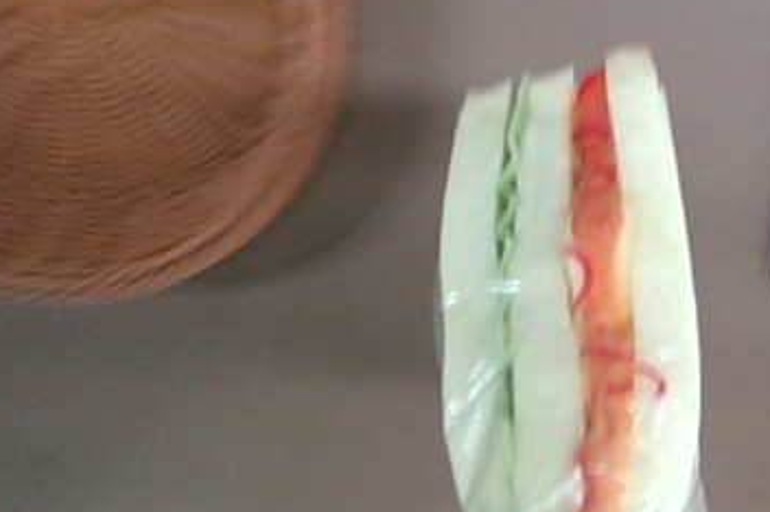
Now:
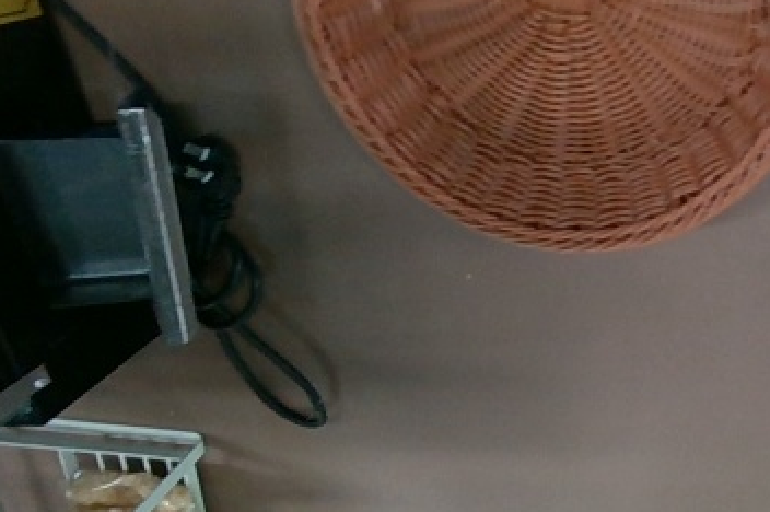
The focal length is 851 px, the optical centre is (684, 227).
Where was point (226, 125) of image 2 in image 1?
out of view
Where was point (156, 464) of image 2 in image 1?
out of view
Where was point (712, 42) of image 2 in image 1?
[222, 82]
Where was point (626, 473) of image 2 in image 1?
out of view
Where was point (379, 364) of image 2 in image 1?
out of view
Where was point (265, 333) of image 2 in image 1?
out of view
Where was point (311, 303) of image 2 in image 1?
out of view
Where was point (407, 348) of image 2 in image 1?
out of view
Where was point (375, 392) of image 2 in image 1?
out of view
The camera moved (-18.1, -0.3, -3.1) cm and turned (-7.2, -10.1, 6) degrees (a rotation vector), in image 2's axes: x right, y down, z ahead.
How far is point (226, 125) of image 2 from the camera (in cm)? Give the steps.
Same point in image 1: out of view, so can't triangulate
Depth by eye ≈ 55.5 cm
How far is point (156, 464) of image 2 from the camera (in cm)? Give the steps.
Same point in image 1: out of view, so can't triangulate
Depth by eye ≈ 66.2 cm
